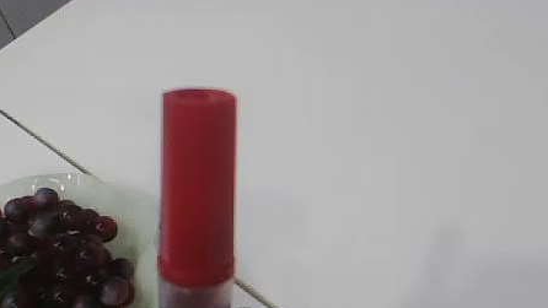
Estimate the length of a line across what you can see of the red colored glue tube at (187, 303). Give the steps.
Actual size ≈ 1.2 cm
Endpoints: (160, 303), (230, 304)
Apparent size = √((230 - 160)² + (304 - 303)²) = 70 px
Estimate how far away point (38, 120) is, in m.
0.615
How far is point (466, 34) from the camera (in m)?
0.538
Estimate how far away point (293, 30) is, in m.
0.610
